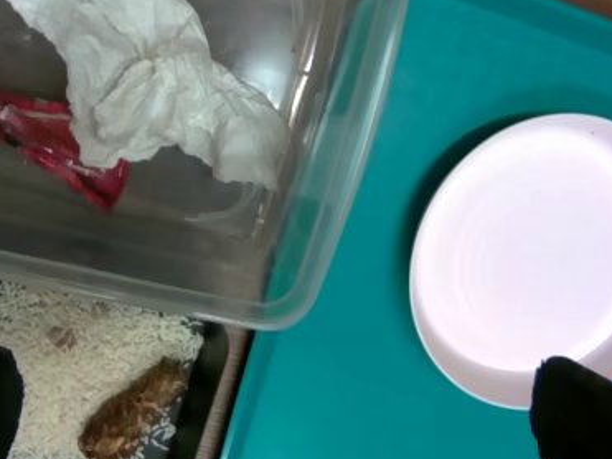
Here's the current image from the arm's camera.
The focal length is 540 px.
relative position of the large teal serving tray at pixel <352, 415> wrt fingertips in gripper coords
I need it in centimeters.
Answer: 4.8 cm right, 21.2 cm down and 17.5 cm forward to reach the large teal serving tray.
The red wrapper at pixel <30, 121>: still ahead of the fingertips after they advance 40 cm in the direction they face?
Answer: No
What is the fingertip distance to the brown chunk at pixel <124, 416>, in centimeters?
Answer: Approximately 24.4 cm.
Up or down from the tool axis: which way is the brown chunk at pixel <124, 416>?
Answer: For pointing at the brown chunk at pixel <124, 416>, the required vertical shift in the end effector's frame is down.
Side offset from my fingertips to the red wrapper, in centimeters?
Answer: For the red wrapper: 11.8 cm left.
